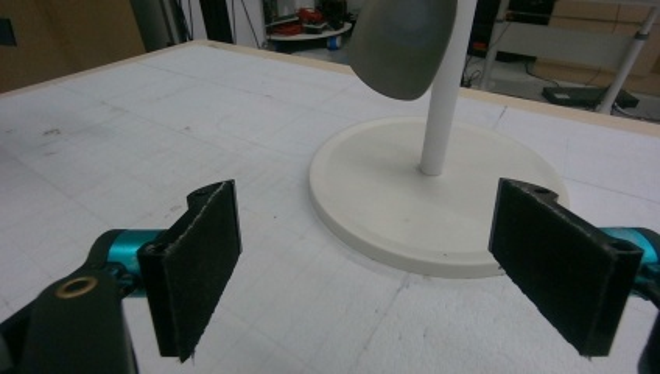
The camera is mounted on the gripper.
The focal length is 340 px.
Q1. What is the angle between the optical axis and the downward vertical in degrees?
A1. 53

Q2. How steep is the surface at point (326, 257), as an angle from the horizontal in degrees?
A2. 0

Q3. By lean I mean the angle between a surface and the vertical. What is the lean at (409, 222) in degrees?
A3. 89

